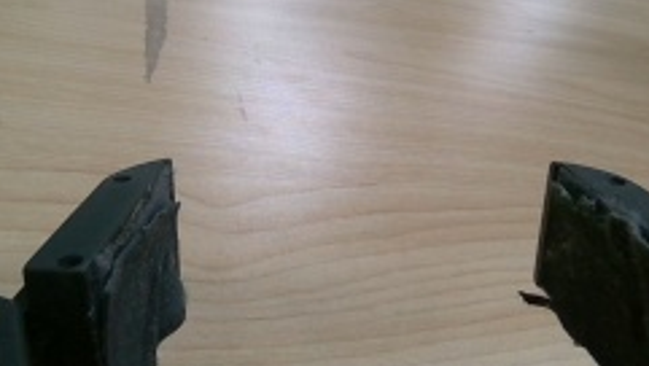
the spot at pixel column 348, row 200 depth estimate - 7.8 in
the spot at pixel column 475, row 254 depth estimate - 7.7 in
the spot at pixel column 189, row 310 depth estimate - 5.8 in
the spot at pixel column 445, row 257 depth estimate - 7.5 in
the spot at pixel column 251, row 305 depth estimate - 6.1 in
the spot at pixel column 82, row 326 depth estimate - 2.6 in
